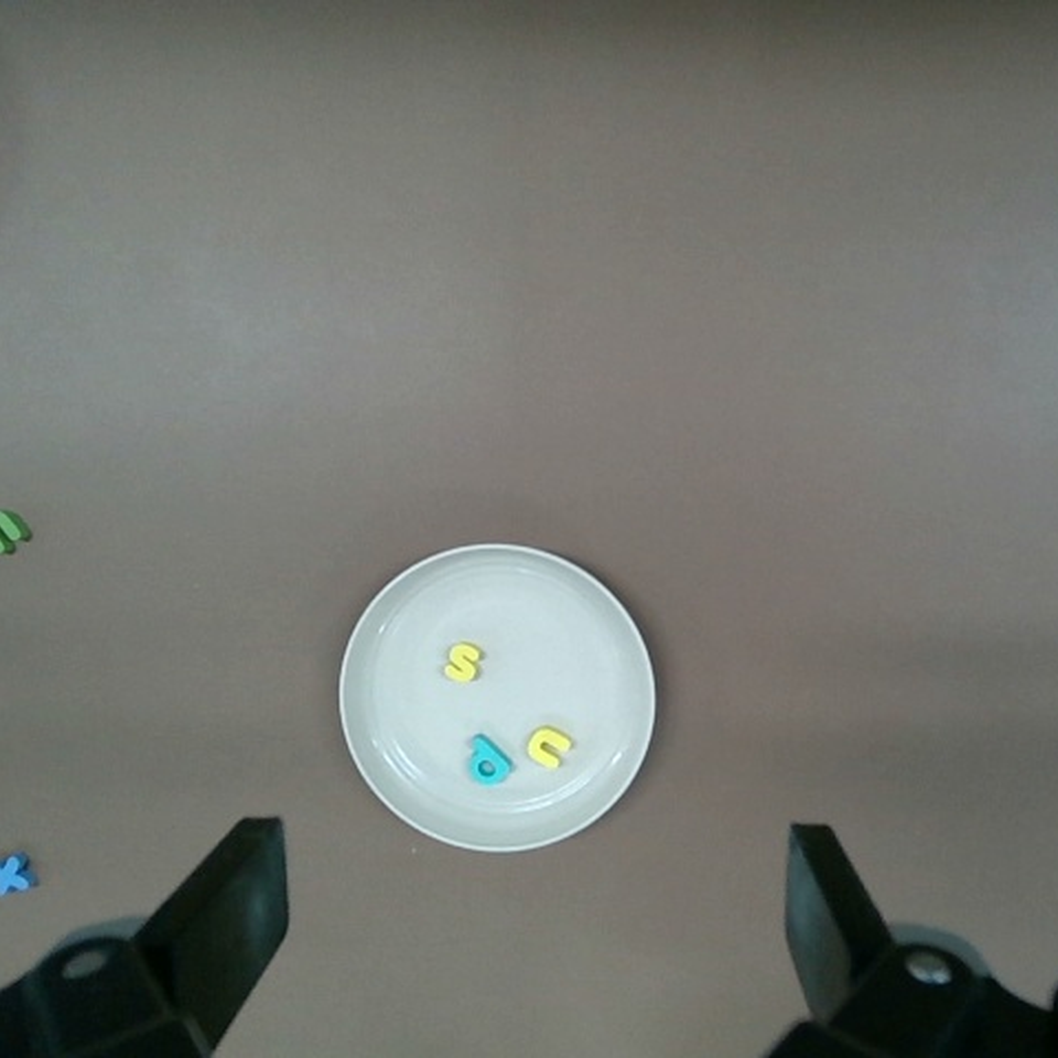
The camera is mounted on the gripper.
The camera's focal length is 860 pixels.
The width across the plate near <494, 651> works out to 7.8 inches.
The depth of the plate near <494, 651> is 21.6 inches.
